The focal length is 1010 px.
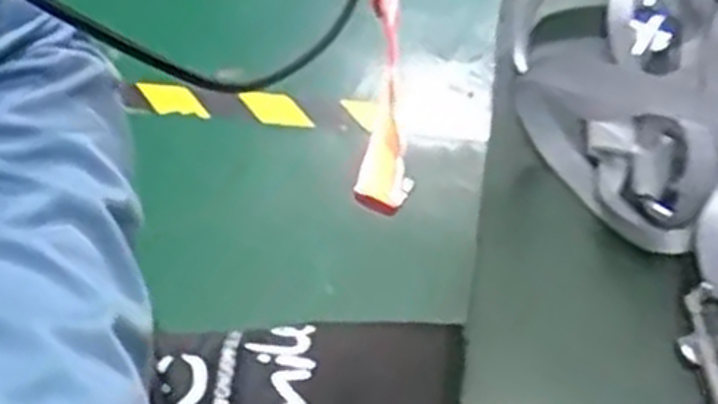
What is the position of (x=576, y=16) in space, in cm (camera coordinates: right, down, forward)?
(7.6, -6.5, 35.5)

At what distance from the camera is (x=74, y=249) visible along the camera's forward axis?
324 millimetres

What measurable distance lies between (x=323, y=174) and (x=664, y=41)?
1079 mm

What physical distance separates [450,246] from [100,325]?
1.049 m

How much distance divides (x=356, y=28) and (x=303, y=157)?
0.263m

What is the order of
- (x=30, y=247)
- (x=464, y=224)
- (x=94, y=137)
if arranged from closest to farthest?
(x=30, y=247) < (x=94, y=137) < (x=464, y=224)

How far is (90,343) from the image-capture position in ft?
0.980

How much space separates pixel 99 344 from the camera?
30.1 centimetres

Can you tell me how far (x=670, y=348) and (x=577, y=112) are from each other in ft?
0.257

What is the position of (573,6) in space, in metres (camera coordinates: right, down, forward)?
(0.075, -0.069, 0.356)

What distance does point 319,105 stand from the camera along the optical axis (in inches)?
59.11

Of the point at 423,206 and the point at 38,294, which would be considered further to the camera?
the point at 423,206

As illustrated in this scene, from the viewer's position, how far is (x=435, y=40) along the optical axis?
168.6 centimetres

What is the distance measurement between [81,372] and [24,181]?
0.236 ft

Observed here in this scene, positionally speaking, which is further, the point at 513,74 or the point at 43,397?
the point at 513,74

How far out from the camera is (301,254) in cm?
139.9

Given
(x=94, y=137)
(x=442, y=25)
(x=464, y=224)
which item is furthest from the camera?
(x=442, y=25)

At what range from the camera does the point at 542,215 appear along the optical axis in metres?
0.309

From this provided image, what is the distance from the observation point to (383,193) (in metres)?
0.887

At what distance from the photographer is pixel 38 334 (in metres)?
0.287

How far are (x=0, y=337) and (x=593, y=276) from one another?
170 millimetres

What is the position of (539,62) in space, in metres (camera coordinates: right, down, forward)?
(0.059, -0.046, 0.333)
